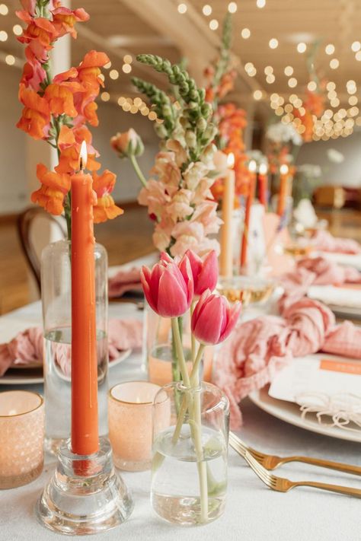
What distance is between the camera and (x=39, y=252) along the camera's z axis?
3496mm

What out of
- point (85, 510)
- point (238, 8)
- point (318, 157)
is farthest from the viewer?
point (318, 157)

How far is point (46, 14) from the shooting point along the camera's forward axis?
0.60 m

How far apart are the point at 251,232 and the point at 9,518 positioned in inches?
48.2

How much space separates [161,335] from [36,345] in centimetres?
24

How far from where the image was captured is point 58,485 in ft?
1.80

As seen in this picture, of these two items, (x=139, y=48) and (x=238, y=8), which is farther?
(x=139, y=48)

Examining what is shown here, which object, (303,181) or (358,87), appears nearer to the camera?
(303,181)

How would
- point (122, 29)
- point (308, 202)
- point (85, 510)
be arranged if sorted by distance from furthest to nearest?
point (122, 29), point (308, 202), point (85, 510)

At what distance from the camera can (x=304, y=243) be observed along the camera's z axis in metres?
2.39

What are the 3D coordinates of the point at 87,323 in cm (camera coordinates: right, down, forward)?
(-9, 5, 50)

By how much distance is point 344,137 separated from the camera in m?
19.8

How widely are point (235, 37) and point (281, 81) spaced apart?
13.1 feet

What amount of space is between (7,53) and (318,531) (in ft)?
32.9

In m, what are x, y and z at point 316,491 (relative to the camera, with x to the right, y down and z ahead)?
(0.16, 0.26, 0.63)

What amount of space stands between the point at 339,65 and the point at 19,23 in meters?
5.14

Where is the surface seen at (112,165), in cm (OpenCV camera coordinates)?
(-202, -312, 1602)

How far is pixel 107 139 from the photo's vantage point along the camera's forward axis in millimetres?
15141

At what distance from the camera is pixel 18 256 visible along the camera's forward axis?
6746 mm

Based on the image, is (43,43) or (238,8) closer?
(43,43)

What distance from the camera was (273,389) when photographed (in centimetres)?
80

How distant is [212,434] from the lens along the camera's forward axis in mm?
559

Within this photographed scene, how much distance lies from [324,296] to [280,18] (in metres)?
5.76
